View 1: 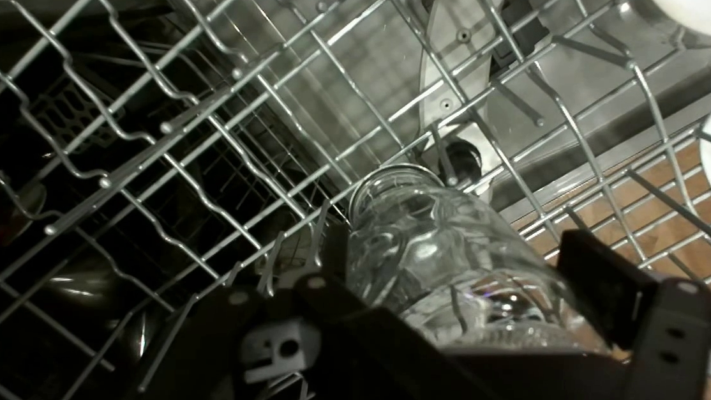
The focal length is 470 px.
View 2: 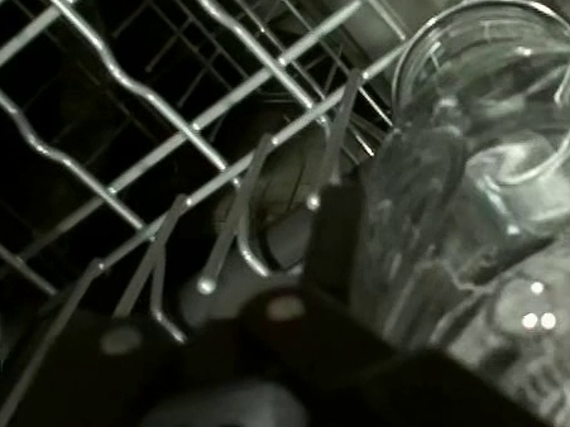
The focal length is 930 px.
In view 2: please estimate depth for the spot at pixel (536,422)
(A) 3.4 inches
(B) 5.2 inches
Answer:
A
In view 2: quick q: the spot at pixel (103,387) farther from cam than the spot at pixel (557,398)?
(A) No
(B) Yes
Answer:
A
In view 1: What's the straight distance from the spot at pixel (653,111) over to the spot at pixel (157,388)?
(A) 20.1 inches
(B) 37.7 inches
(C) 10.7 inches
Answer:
C
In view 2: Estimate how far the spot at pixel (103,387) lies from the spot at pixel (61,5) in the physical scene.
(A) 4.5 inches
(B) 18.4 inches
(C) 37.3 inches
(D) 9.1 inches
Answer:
D
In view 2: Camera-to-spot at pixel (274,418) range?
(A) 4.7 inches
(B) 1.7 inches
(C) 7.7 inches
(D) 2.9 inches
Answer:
A
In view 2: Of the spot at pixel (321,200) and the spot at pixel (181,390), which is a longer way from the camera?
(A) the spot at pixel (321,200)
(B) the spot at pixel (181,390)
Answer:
A
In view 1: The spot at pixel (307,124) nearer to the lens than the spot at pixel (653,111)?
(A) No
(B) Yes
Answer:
A
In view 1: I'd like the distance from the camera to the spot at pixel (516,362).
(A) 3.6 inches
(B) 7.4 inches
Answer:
A
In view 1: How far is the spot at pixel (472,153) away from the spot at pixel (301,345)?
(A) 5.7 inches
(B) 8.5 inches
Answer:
B
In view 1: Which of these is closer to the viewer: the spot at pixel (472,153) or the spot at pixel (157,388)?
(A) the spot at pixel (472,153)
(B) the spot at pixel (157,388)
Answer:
B
